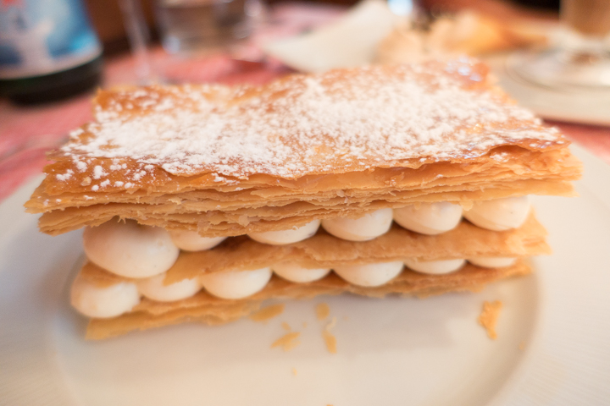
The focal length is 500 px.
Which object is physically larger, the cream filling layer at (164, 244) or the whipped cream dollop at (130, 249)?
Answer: The cream filling layer.
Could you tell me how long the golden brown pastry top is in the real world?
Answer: 115mm.
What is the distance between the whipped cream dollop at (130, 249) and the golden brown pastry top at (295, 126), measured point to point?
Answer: 47mm.
